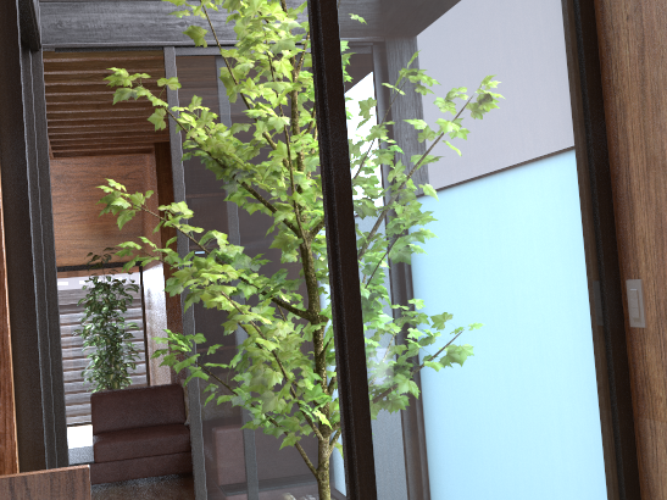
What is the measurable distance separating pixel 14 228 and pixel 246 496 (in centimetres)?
245

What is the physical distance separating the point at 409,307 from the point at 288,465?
219cm

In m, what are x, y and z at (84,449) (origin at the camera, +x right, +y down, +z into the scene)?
(-1.70, 1.37, 7.61)

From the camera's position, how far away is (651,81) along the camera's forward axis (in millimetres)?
2639

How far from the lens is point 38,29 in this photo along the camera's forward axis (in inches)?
169

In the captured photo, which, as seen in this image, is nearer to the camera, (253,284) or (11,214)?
(11,214)

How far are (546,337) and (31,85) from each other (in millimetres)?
2644

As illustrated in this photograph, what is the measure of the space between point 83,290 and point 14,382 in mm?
8408

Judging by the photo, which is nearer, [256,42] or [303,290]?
[256,42]

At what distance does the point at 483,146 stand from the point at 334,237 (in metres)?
0.46

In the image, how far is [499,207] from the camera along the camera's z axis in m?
2.83

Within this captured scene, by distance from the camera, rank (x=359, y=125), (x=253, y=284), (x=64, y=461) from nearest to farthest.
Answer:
(x=359, y=125), (x=253, y=284), (x=64, y=461)

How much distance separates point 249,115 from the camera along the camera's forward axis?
3.65 m

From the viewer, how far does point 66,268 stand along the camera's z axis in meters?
10.8

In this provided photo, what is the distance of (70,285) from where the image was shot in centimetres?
1078

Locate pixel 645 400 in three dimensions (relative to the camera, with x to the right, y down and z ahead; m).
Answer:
(0.82, 0.39, 2.80)

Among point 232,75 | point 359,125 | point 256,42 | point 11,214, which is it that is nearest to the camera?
point 11,214

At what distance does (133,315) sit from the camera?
10898mm

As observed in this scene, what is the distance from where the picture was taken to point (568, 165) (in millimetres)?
2883

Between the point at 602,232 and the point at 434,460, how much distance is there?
755mm

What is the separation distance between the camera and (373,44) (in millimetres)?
2778

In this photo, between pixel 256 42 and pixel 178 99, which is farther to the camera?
pixel 178 99

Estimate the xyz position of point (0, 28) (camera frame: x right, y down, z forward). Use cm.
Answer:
(-79, -53, 260)
